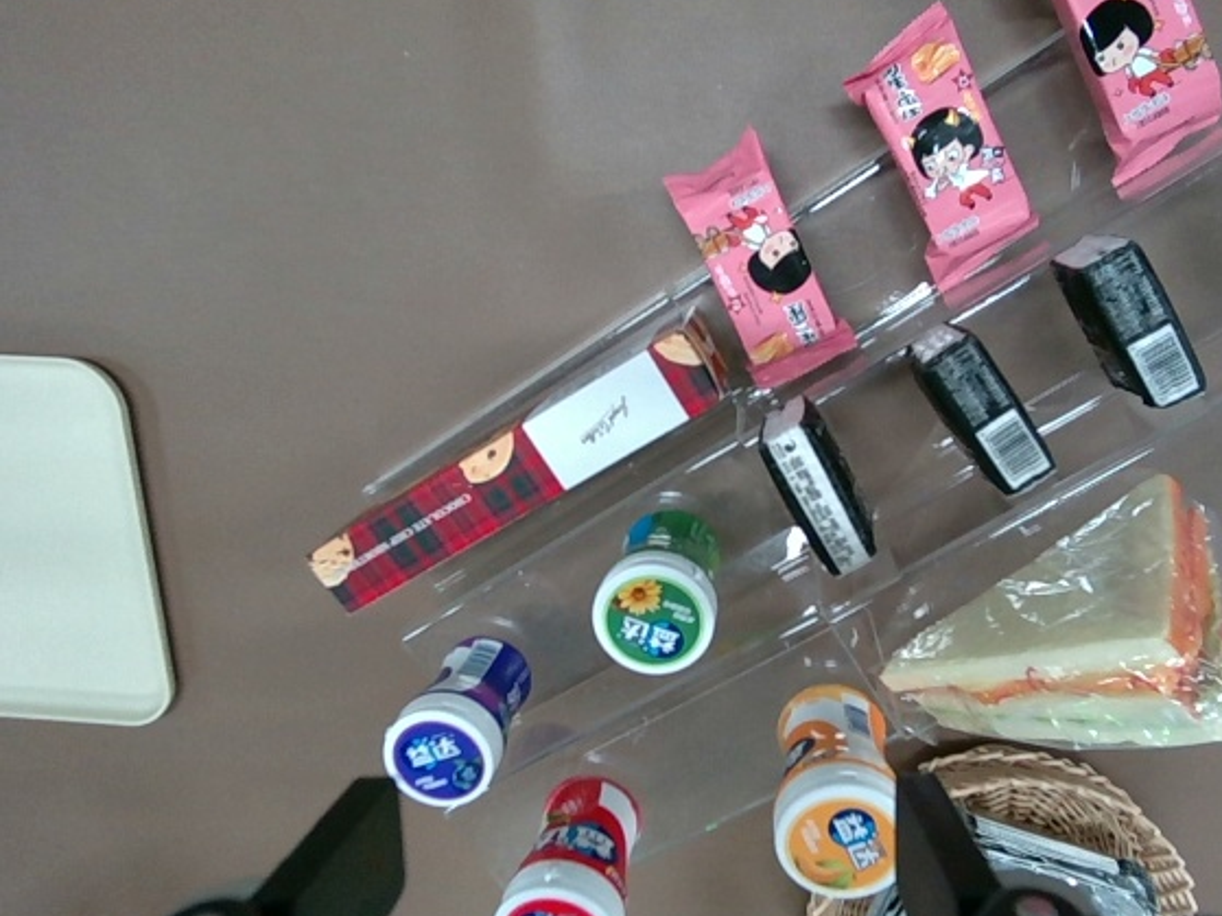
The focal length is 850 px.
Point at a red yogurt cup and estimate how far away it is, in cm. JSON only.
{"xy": [562, 910], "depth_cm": 35.4}
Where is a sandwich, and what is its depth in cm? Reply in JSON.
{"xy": [1094, 626], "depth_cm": 29.8}
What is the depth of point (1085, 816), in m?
0.570
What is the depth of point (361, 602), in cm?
45.2
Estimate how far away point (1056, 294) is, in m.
0.476
